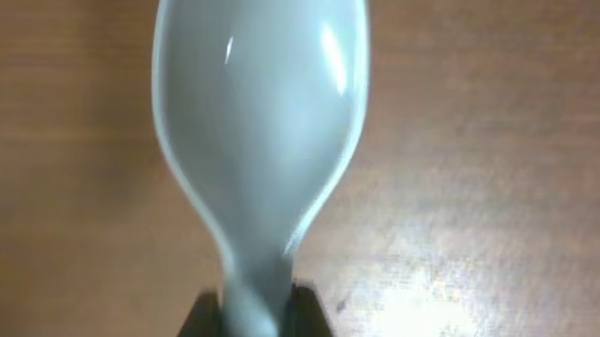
Question: So which is further, the surface at <147, 12> or the surface at <167, 210>?
Answer: surface at <167, 210>

Question: Work out how far the surface at <115, 85> is from the camera's viewpoint. Give it in cm. Leave out the unit.
Answer: 16.9

Question: Along the viewing direction, how far away is the surface at <370, 137> in cm? Leave out the unit.
Answer: 18.5

Question: Tell me the distance from the viewpoint to the surface at <389, 70>. Give it in cm. Leave out the unit.
Answer: 17.7

Question: How far does the camera sit from the surface at <357, 144> in cm? Leave out the unit.
Answer: 18.6

